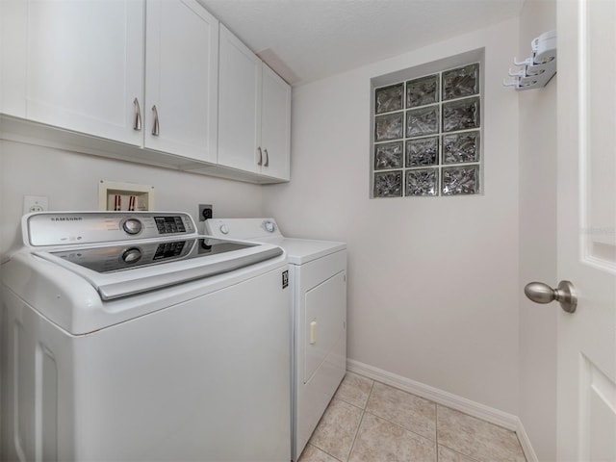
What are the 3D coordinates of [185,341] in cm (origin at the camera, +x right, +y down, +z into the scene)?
(-31, 27, 57)

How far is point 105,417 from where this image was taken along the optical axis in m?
0.44

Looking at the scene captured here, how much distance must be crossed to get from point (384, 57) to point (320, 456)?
8.23 ft

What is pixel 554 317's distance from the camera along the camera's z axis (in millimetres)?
945

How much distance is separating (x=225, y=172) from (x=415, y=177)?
1.37m

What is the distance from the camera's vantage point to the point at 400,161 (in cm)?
171

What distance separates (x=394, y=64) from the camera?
5.42 feet

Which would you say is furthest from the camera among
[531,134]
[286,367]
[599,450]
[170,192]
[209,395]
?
[170,192]

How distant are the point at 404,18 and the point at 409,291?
1.69 m

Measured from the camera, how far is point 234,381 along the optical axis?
714 millimetres

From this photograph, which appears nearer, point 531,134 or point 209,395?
point 209,395

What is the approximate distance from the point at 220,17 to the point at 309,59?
2.02ft

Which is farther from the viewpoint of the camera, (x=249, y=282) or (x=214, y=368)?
(x=249, y=282)

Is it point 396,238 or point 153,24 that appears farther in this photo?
point 396,238

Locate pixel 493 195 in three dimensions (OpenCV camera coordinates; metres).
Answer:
(1.11, -0.21, 1.38)

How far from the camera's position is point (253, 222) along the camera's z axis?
5.86 ft

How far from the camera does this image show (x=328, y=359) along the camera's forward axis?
4.76 feet

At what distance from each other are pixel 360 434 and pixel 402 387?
50 cm

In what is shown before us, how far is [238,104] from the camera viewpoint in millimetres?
1488

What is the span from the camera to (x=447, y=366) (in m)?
1.51

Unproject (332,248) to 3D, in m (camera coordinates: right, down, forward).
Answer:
(0.16, 0.11, 1.47)

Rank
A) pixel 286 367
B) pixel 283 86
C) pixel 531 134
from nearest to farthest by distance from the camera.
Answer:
pixel 286 367, pixel 531 134, pixel 283 86

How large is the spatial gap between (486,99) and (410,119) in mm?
448
